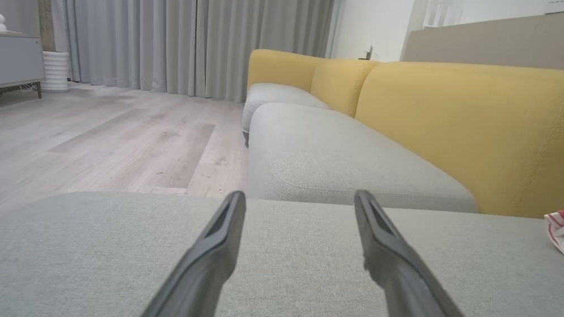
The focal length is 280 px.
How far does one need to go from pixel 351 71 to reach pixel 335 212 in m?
1.556

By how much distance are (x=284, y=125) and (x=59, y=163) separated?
42.54 inches

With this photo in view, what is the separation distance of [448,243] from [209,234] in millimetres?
373

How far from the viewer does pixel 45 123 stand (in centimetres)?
182.0

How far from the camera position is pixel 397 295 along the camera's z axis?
66mm

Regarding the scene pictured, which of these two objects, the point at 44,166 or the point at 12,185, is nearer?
the point at 12,185

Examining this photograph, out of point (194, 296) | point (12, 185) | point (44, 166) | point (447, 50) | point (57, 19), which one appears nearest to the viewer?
point (194, 296)

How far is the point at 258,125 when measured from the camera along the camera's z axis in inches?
47.28

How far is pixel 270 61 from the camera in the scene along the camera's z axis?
292.3 centimetres

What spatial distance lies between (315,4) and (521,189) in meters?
3.474

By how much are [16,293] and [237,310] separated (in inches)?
7.15

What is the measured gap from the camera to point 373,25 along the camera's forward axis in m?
2.283

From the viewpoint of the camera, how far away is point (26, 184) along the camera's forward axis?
1.080 m

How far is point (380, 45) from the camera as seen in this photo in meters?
2.121

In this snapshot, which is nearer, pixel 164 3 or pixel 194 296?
pixel 194 296

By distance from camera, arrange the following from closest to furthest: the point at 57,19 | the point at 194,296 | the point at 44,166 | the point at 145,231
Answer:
the point at 194,296
the point at 145,231
the point at 44,166
the point at 57,19

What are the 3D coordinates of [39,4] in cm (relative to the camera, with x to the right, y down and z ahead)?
(-215.6, -136.8, 253.3)

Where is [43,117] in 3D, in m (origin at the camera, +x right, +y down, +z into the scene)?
(-1.618, -0.278, 1.923)

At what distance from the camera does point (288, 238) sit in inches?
12.73

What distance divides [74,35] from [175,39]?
1100 millimetres

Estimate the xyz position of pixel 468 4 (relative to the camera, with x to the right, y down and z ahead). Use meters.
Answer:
(1.094, -0.910, 1.575)

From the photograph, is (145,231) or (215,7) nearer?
(145,231)

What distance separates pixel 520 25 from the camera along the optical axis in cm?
98.3
